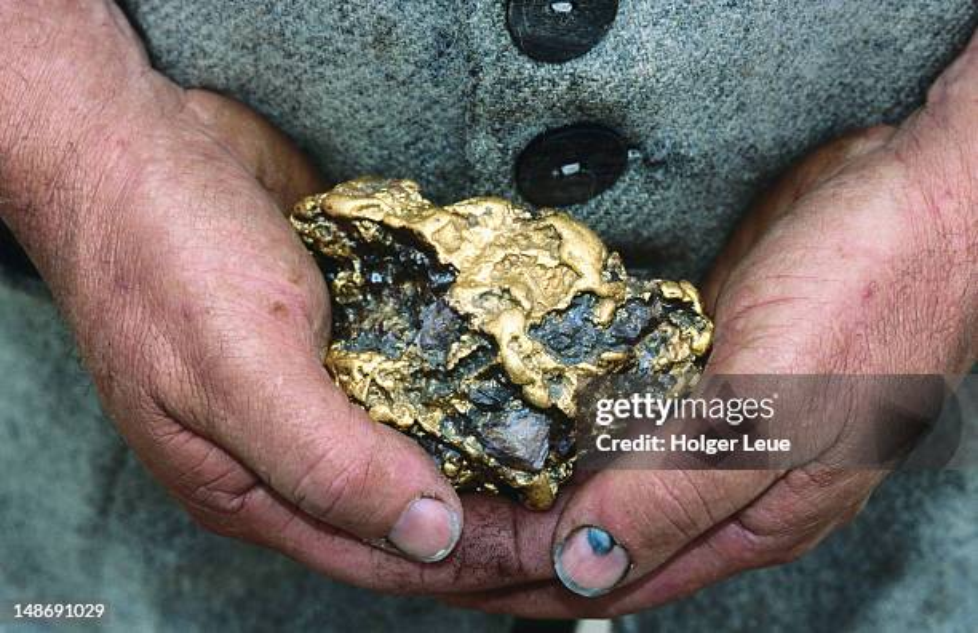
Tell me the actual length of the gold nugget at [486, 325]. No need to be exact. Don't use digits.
Nine centimetres
